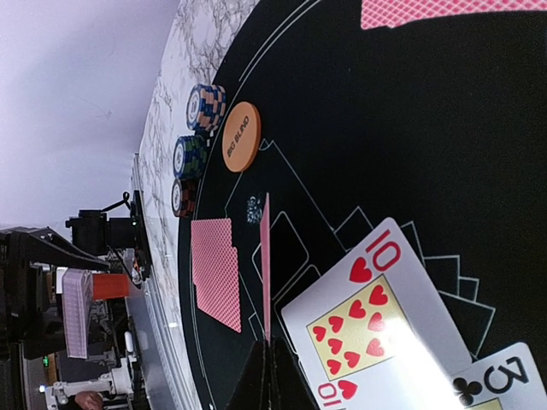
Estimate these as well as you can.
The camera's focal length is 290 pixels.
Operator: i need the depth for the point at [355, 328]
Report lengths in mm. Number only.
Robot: 115
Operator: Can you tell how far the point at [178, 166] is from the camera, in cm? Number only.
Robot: 25.8
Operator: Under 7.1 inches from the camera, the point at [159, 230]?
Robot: No.
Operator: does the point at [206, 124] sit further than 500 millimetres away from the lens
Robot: No.
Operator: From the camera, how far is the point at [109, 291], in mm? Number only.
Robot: 808
